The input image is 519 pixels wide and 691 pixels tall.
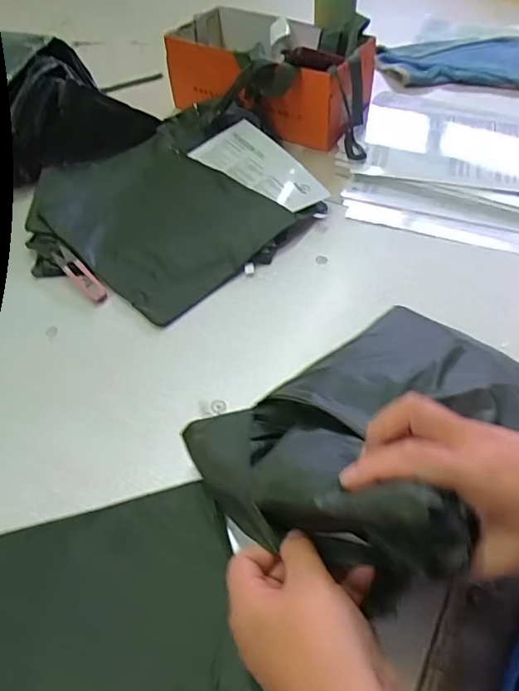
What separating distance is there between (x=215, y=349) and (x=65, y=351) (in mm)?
165

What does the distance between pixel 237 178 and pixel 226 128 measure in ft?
0.397

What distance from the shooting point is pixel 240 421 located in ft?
1.439

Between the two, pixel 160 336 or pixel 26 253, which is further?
pixel 26 253

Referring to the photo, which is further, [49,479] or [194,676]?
[49,479]

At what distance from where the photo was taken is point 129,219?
2.233 feet

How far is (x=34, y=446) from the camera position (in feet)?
1.647

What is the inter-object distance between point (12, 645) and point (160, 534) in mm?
127

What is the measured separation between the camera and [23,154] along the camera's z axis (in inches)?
29.51

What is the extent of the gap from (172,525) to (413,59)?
94.9 centimetres

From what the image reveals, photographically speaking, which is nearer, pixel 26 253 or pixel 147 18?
pixel 26 253

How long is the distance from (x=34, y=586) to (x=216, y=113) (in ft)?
2.179

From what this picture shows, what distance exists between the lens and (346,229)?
670 millimetres

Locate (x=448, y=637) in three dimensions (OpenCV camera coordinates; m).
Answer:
(0.135, 0.209, 0.375)

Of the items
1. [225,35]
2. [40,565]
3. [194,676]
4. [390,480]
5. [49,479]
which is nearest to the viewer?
[390,480]

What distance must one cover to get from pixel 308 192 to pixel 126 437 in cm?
39.1

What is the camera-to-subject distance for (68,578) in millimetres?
410

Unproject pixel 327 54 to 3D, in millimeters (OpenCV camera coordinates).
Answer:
(92, -391, 701)

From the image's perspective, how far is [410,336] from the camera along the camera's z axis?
47.2cm

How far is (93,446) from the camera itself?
0.495 meters

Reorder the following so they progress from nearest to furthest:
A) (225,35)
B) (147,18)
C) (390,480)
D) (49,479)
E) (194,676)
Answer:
(390,480), (194,676), (49,479), (225,35), (147,18)

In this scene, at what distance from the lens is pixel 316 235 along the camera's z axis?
2.161 ft

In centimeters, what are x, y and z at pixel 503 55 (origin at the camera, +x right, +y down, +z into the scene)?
(48.0, -57.0, 102.8)
